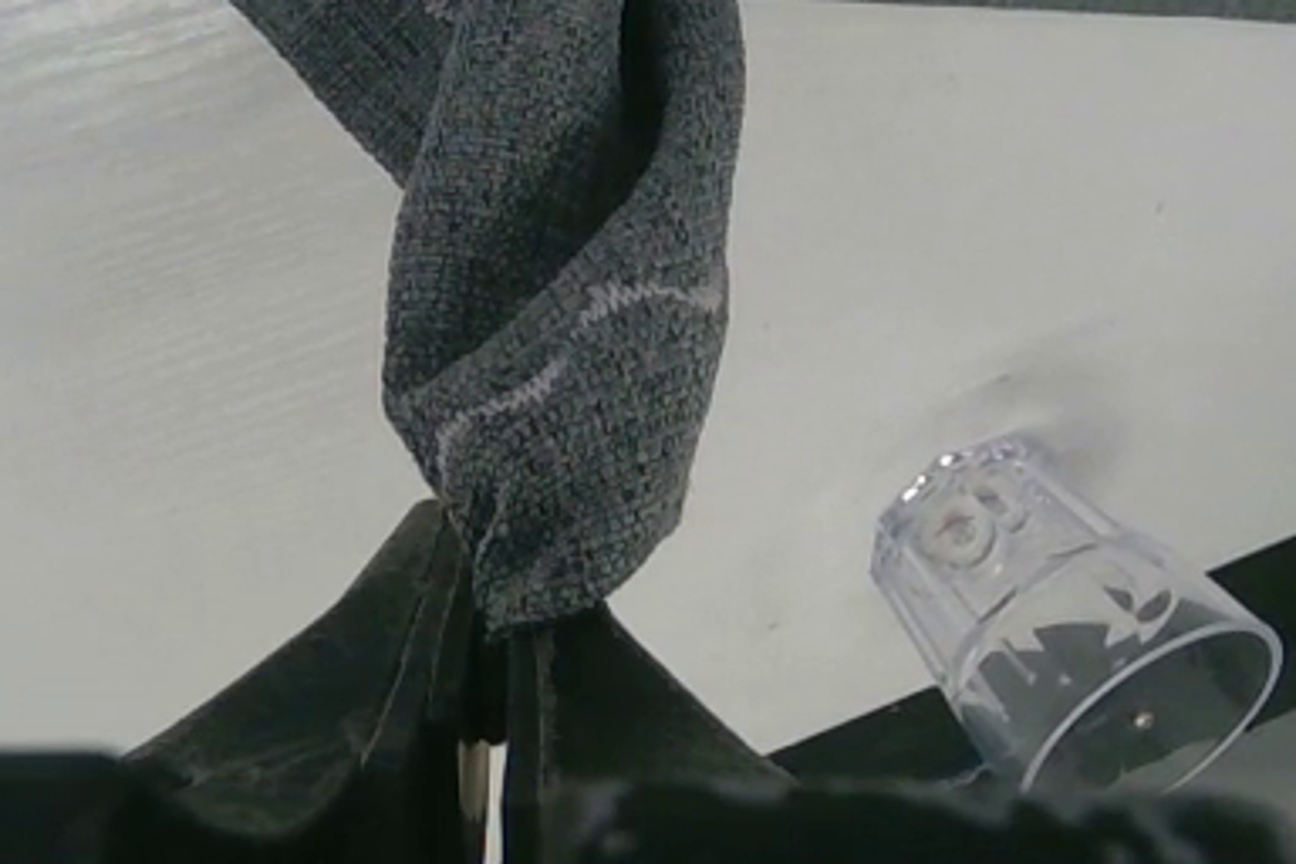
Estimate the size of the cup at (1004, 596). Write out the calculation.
Actual size ≈ 11.4 cm
Edges: (892, 508), (1212, 762)
Apparent size = √((1212 - 892)² + (762 - 508)²) = 409 px
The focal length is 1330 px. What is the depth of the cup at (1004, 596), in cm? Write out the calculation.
Distance = focal length × actual size / apparent size = 1330 × 11.4 / 409 = 37.1 cm
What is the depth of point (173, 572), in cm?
31.3
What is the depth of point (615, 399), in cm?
10.8
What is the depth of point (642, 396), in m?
0.109
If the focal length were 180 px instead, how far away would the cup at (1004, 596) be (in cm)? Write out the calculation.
Distance = focal length × actual size / apparent size = 180 × 11.4 / 409 = 5.0 cm
